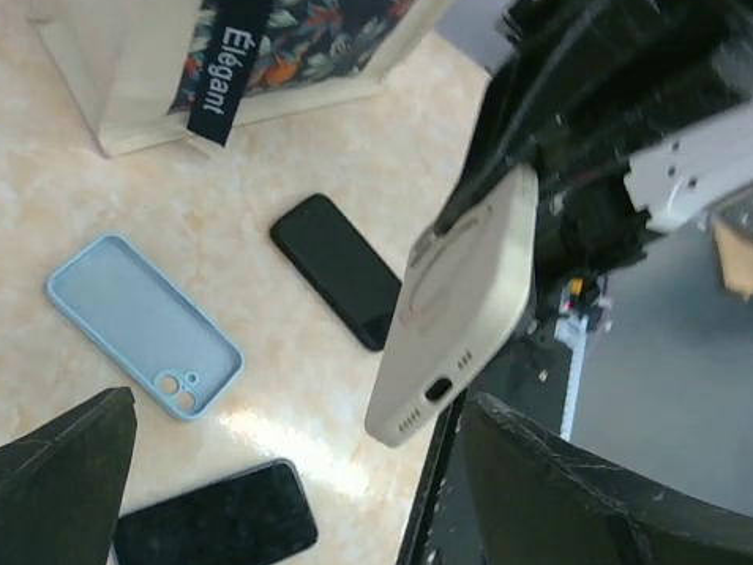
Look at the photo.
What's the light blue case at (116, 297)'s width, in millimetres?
77

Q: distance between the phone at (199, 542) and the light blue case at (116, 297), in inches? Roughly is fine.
8

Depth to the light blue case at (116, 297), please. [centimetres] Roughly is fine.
47

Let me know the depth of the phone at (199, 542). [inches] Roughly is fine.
17

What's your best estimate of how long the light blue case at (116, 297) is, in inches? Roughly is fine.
6

